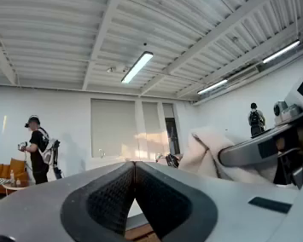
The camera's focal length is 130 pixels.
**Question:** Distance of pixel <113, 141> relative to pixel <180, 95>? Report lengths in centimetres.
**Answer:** 315.7cm

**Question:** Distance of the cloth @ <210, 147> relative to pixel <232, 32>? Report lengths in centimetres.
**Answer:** 330.9cm

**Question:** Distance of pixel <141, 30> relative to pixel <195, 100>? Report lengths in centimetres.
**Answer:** 451.8cm

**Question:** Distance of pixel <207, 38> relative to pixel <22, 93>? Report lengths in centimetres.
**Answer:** 484.2cm

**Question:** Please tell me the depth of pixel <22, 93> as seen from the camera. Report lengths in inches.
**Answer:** 96.1in

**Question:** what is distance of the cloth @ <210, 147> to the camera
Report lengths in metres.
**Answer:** 0.188m

